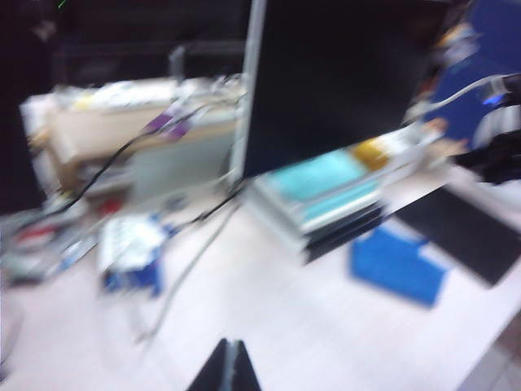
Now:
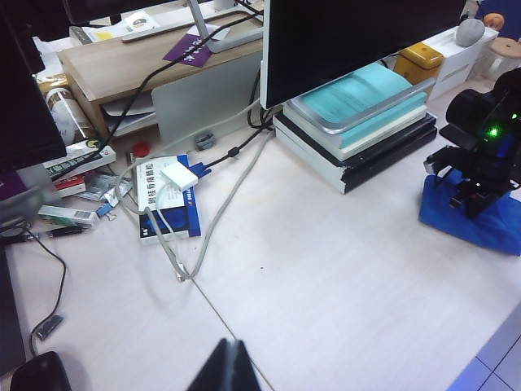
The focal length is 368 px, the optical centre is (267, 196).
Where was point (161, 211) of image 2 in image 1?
[127, 268]
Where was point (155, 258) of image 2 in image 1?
[116, 314]
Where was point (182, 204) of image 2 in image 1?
[148, 262]
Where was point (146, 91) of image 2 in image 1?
[126, 153]
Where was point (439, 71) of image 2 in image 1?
[390, 163]
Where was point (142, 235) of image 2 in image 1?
[105, 290]
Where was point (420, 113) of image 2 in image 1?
[373, 197]
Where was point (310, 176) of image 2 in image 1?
[273, 245]
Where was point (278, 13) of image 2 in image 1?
[258, 103]
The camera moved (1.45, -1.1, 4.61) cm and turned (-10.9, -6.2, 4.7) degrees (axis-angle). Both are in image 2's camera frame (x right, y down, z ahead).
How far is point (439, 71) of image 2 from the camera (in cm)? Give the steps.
In image 1: (390, 163)
Lens distortion: small
Without the rotation = (390, 163) rotated by (10.9, 6.2, -4.7) degrees = (436, 74)
Shift in x = 436 - 439 = -3 px, too small to triangulate
Depth: about 85.9 cm
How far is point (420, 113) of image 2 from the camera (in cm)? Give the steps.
In image 1: (373, 197)
Lens distortion: small
Without the rotation = (373, 197) rotated by (10.9, 6.2, -4.7) degrees = (417, 114)
Shift in x = 417 - 420 = -3 px, too small to triangulate
Depth: about 79.0 cm
